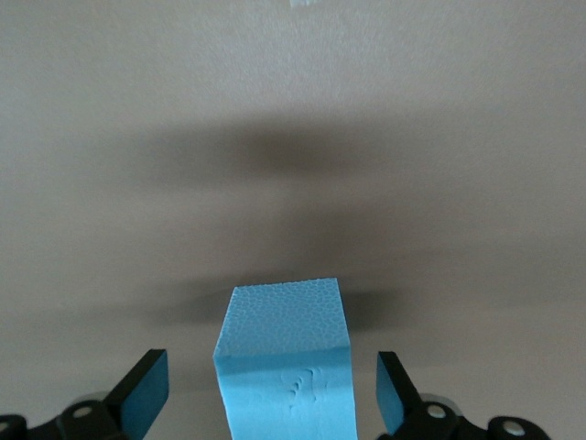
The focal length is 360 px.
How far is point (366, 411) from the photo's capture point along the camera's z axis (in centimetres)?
22.5

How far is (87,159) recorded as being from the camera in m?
0.169

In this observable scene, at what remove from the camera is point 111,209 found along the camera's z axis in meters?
0.178

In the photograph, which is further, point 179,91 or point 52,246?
point 52,246

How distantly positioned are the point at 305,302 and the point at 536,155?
0.430 ft

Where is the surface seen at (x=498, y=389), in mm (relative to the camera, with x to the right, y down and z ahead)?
(126, 103, 219)

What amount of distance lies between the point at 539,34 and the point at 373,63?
71 millimetres

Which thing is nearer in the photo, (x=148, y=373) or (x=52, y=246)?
(x=148, y=373)

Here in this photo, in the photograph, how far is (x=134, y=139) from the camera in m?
0.166

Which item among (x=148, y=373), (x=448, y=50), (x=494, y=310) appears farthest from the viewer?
(x=494, y=310)

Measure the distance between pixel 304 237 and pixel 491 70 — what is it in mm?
115

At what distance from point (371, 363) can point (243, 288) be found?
0.300 feet

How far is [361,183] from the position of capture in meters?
0.174

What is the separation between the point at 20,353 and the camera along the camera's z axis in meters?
0.210

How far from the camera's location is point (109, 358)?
21.2 cm

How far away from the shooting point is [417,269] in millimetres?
191

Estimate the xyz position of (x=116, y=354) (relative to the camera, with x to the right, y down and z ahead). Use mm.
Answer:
(-107, 78, 211)

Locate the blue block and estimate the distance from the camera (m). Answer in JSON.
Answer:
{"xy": [285, 357], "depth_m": 0.137}
